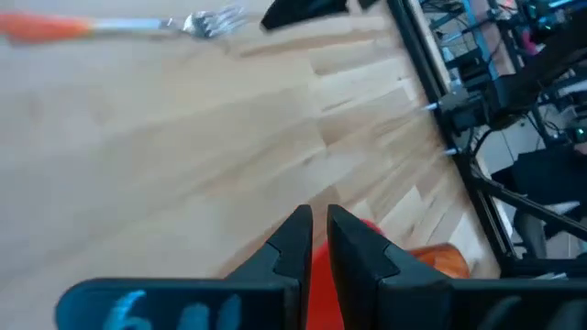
the orange-tipped handle left or right of hand:
Left.
forward reach from fingertips to the orange-tipped handle:
137 mm.
Wrist camera up/down from the gripper axis toward the orange-tipped handle:
Up.
